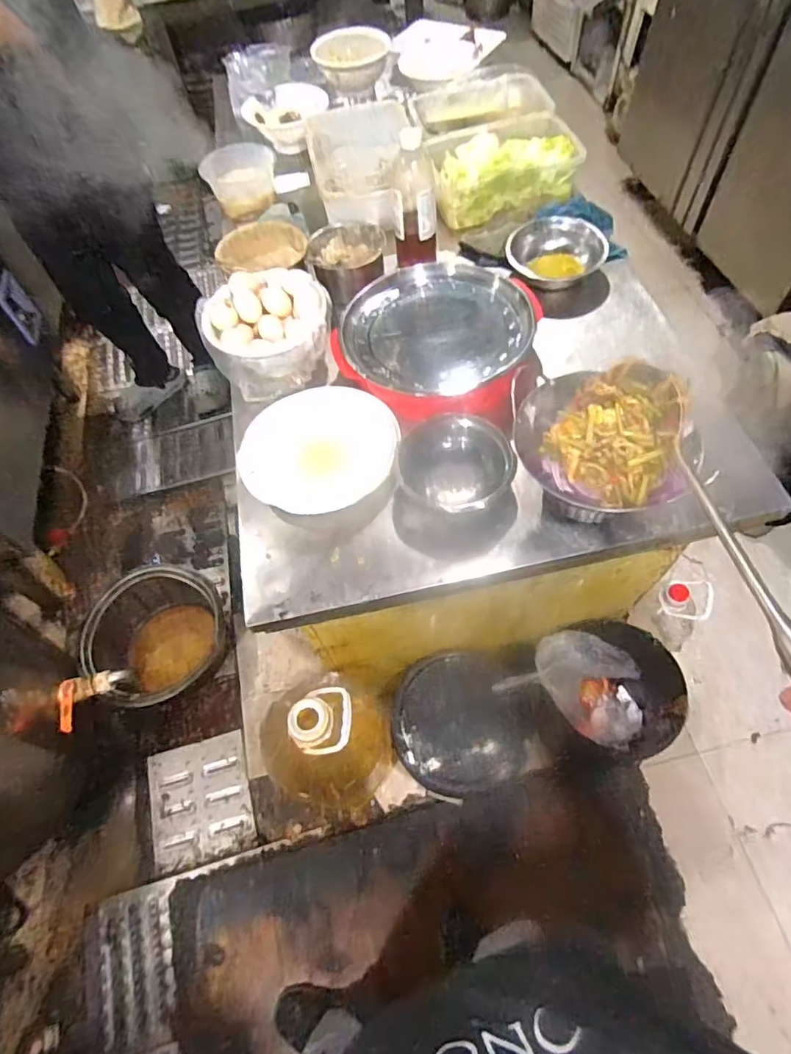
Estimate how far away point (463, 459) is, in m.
0.800
